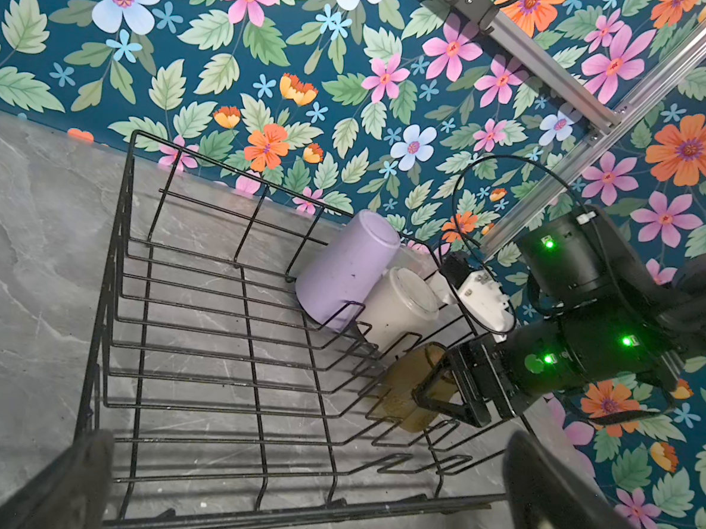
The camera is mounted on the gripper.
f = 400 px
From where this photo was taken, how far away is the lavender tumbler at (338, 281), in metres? 0.474m.
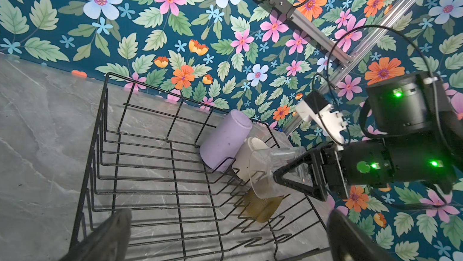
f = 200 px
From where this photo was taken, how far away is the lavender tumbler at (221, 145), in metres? 0.462m.
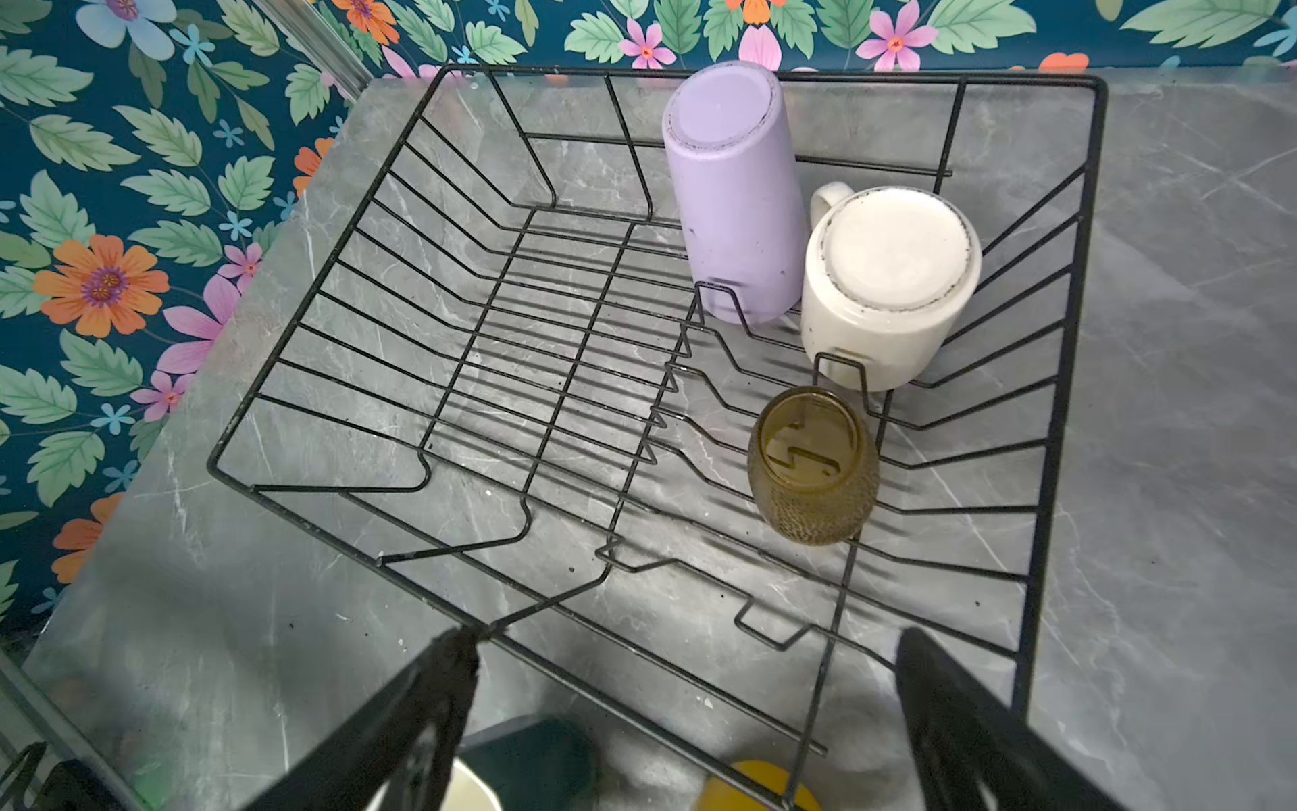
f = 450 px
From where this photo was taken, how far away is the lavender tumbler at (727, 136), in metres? 0.214m.
